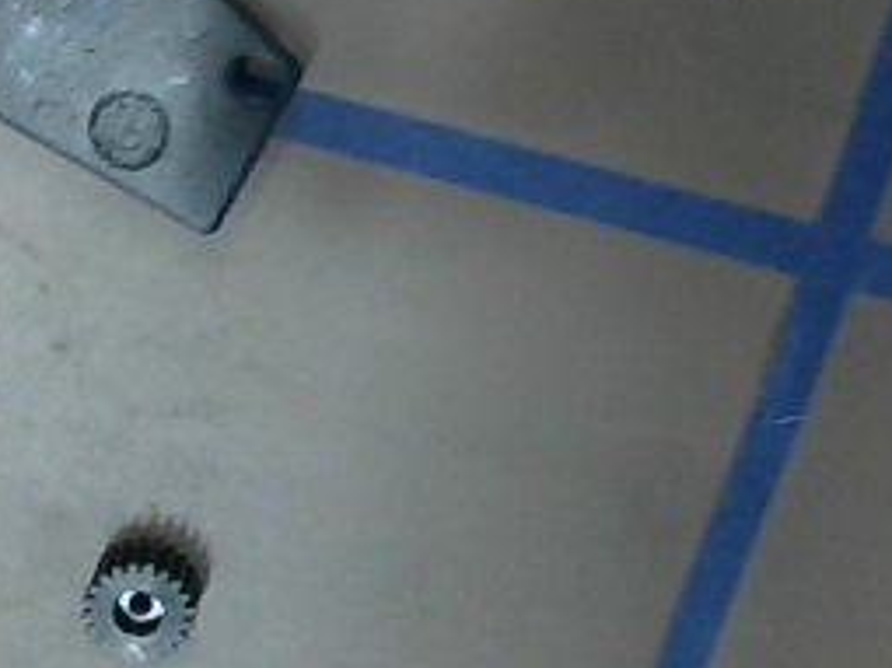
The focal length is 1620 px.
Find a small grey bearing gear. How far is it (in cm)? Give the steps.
Position in the image: (145, 596)
Edges: (115, 656), (172, 540)
Size in the image = √((172 − 115)² + (656 − 540)²) = 129 px
Real size ≈ 2.5 cm
Distance = focal length × real size ÷ size in the image = 1620 × 2.5 ÷ 129 = 31.4 cm
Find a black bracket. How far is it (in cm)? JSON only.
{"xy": [96, 36], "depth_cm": 28.0}
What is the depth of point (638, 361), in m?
0.301
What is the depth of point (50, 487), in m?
0.314
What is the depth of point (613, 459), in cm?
30.7
